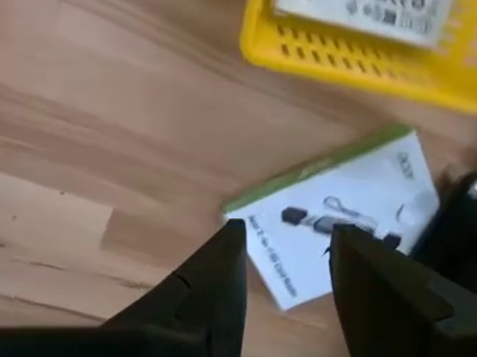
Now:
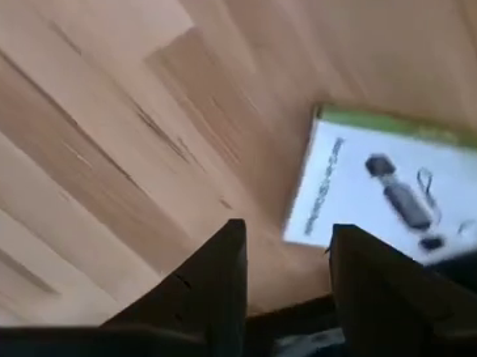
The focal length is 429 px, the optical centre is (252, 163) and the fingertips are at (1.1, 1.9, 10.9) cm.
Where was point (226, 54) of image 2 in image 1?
[138, 210]
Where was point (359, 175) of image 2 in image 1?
[287, 230]
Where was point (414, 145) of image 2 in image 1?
[304, 185]
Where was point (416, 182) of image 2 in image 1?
[329, 209]
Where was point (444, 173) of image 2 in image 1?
[344, 189]
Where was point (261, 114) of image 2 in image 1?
[185, 230]
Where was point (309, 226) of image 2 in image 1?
[290, 287]
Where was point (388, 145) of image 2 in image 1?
[287, 198]
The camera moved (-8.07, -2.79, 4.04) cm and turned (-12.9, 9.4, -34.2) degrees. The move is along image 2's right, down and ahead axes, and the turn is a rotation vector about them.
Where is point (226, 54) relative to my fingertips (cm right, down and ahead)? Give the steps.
In image 1: (138, 210)
Lens distortion: small
Corrected for the turn = (138, 210) rotated by (12.9, -9.4, 34.2) degrees = (81, 18)
Disparity in x = 81 − 226 = -145 px
Pixels from centre = 81 − 252 = -171 px
Depth = (focal length × move right − pixels from centre × move ahead) / disparity = (429 × (-8.07) − (-171) × 4.04) / (-145) = (-3462.03 − (-690.84)) / (-145) = -2771.19 / (-145) = 19.1 cm
Right of the camera = (x − centre x) × depth / focal length = (226 − 252) × 19.1 / 429 = -1.2 cm
Down from the camera = (y − centre y) × depth / focal length = (54 − 163) × 19.1 / 429 = -4.9 cm
Offset = (right, down, depth) − fingertips = (-1.2, -4.9, 19.1) − (1.1, 1.9, 10.9) = (-2.3, -6.8, 8.2) cm
If I closed now, would that point be between the fingertips? no
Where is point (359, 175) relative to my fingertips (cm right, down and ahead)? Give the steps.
In image 1: (287, 230)
Lens distortion: small
Corrected for the turn = (287, 230) rotated by (12.9, -9.4, 34.2) degrees = (205, 126)
Disparity in x = 205 − 359 = -154 px
Pixels from centre = 205 − 252 = -47 px
Depth = (focal length × move right − pixels from centre × move ahead) / disparity = (429 × (-8.07) − (-47) × 4.04) / (-154) = (-3462.03 − (-189.88)) / (-154) = -3272.15 / (-154) = 21.2 cm
Right of the camera = (x − centre x) × depth / focal length = (359 − 252) × 21.2 / 429 = 5.3 cm
Down from the camera = (y − centre y) × depth / focal length = (175 − 163) × 21.2 / 429 = 0.6 cm
Offset = (right, down, depth) − fingertips = (5.3, 0.6, 21.2) − (1.1, 1.9, 10.9) = (4.2, -1.3, 10.3) cm
If I closed now, would that point be between the fingertips? no
